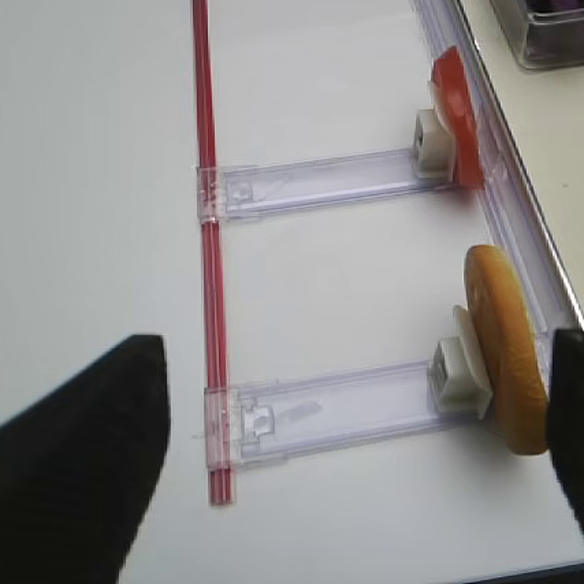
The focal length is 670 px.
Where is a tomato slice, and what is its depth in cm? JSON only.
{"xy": [449, 71], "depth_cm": 37.9}
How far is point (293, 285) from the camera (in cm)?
37.1
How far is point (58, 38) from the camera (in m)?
0.49
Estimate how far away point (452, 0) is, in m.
0.49
